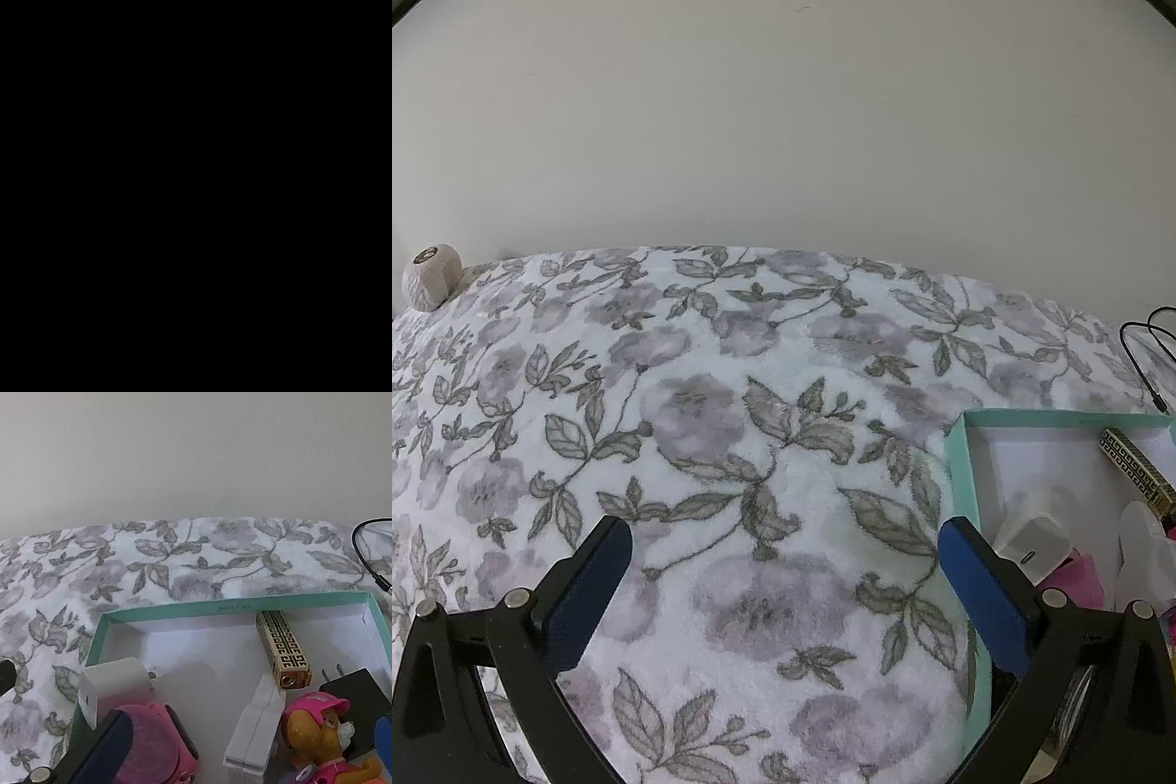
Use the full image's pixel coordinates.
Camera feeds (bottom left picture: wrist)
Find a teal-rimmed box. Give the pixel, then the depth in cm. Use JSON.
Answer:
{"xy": [237, 606], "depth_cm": 23.6}

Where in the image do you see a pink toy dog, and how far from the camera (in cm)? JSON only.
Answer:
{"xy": [322, 759], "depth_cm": 12.0}

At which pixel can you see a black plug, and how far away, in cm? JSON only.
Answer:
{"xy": [356, 686], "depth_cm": 16.1}

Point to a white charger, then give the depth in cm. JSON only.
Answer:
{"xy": [111, 681], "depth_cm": 17.6}

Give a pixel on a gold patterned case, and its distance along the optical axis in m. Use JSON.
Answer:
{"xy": [285, 648], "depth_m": 0.184}

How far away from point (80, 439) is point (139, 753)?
0.421 meters

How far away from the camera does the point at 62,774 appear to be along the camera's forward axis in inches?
2.61

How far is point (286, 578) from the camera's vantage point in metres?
0.279

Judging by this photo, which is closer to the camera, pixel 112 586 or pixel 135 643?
pixel 135 643

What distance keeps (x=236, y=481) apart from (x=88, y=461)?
8.95 inches

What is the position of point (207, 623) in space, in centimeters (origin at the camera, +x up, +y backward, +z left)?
(-3.0, -24.7, -1.0)

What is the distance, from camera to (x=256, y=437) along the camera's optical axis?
335mm

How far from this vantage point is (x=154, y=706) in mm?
189

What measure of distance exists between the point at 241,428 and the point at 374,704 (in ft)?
1.098

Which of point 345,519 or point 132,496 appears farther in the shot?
point 132,496

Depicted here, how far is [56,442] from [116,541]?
0.683 ft

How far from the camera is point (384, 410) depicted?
0.257 meters

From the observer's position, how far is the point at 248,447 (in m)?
0.346

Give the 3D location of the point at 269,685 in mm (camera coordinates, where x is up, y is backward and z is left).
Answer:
(-61, -176, -46)

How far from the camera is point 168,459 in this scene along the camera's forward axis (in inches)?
15.04

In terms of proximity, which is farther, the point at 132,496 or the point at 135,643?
the point at 132,496

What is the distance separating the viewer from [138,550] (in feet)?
1.182
